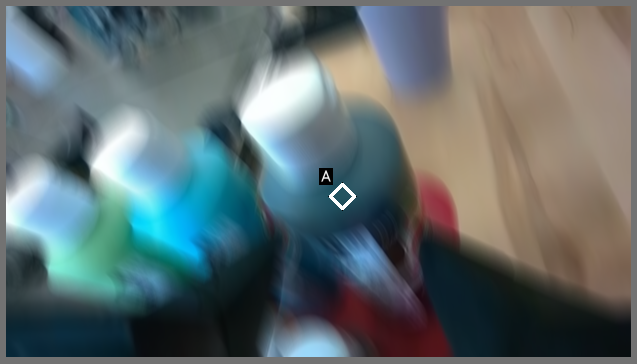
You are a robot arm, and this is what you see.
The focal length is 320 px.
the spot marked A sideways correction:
left: 0.004 m
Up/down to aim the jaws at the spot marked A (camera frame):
up
